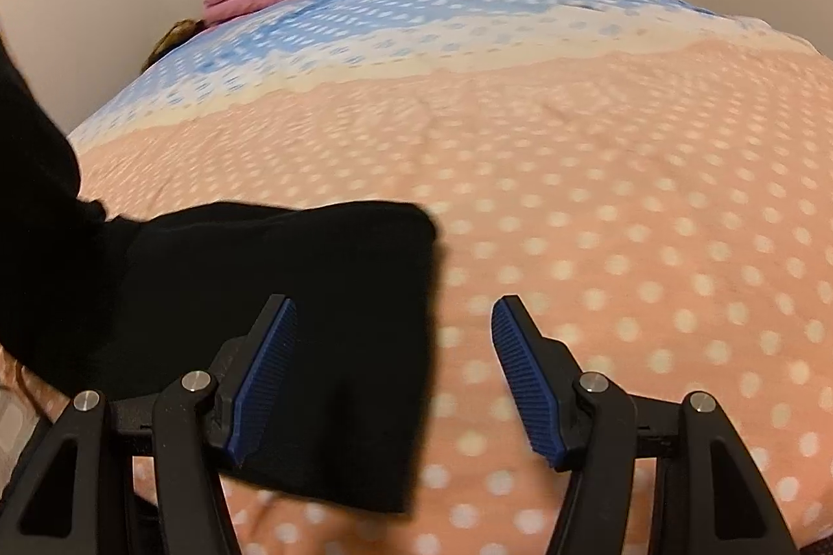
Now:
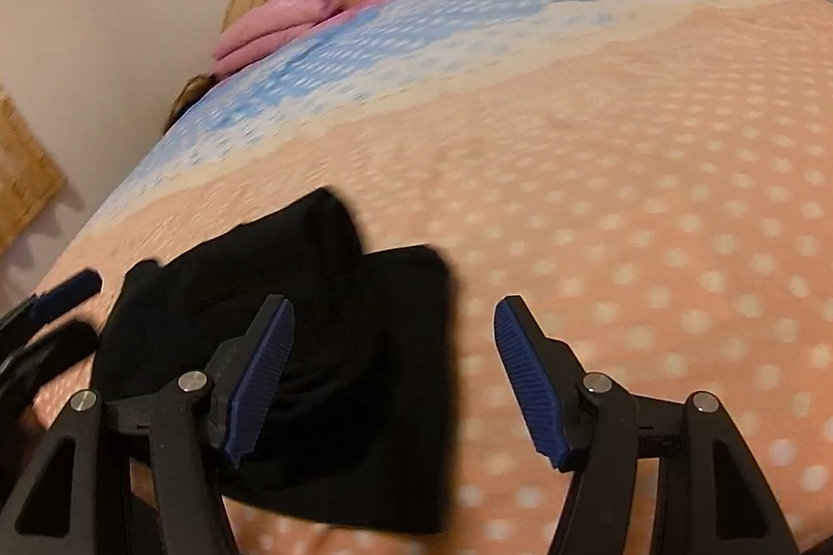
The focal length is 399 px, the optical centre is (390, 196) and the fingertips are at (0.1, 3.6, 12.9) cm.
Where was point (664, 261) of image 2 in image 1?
[657, 258]
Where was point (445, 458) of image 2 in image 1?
[416, 434]
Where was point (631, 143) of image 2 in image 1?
[631, 143]
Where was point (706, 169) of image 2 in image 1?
[704, 179]
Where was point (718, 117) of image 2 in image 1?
[720, 136]
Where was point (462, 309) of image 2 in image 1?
[444, 277]
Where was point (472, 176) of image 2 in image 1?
[465, 149]
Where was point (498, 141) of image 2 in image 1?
[495, 121]
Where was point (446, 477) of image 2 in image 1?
[415, 454]
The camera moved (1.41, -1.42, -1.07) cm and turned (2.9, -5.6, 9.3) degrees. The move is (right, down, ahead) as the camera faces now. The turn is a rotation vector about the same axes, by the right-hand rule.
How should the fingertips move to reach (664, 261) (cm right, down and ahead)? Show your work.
Same point in image 1: (657, 258)
Lens distortion: significant, but it mostly cancels in the depth
With the camera's turn undone = (657, 258) rotated by (-2.9, 5.6, -9.3) degrees = (729, 233)
Shift in x = 729 - 664 = 65 px
Pixels from centre = 729 - 390 = 339 px
Depth = (focal length * move right - pixels from centre * move ahead) / shift = (399 * 1.41 - 339 * (-1.07)) / 65 = (562.59 - (-362.73)) / 65 = 925.32 / 65 = 14.2 cm
Right of the camera ~ 11.9 cm
Down from the camera ~ 2.8 cm
Offset = (right, down, depth) - fingertips = (11.9, 2.8, 14.2) - (0.1, 3.6, 12.9) = (11.8, -0.8, 1.3) cm
Would closing now pinch that exact spot? no
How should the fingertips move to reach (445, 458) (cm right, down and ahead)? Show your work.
Same point in image 1: (416, 434)
Lens distortion: significant, but it mostly cancels in the depth
With the camera's turn undone = (416, 434) rotated by (-2.9, 5.6, -9.3) degrees = (499, 455)
Shift in x = 499 - 445 = 54 px
Pixels from centre = 499 - 390 = 109 px
Depth = (focal length * move right - pixels from centre * move ahead) / shift = (399 * 1.41 - 109 * (-1.07)) / 54 = (562.59 - (-116.63)) / 54 = 679.22 / 54 = 12.6 cm
Right of the camera ~ 2.1 cm
Down from the camera ~ 9.9 cm
Offset = (right, down, depth) - fingertips = (2.1, 9.9, 12.6) - (0.1, 3.6, 12.9) = (2.0, 6.3, -0.3) cm
Would closing now pinch that exact spot? no
